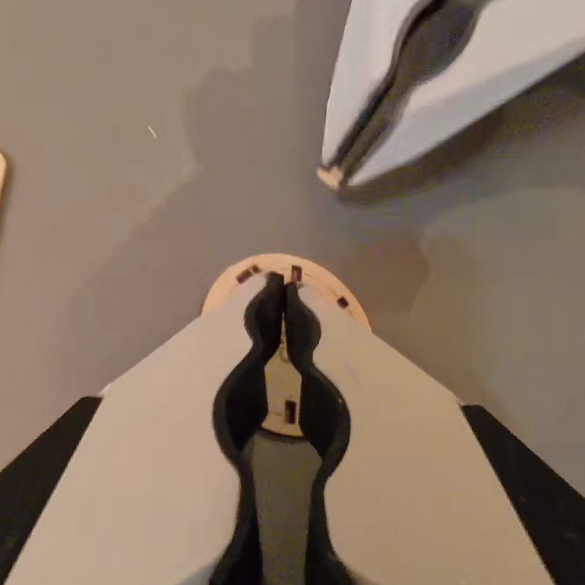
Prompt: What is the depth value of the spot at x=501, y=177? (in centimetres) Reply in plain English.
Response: Roughly 23.9 centimetres.

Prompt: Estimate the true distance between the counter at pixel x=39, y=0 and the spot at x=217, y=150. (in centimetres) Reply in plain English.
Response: I'd say 6.3 centimetres.

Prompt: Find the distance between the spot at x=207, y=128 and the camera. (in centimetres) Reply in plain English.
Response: The spot at x=207, y=128 sits about 18.9 centimetres away.

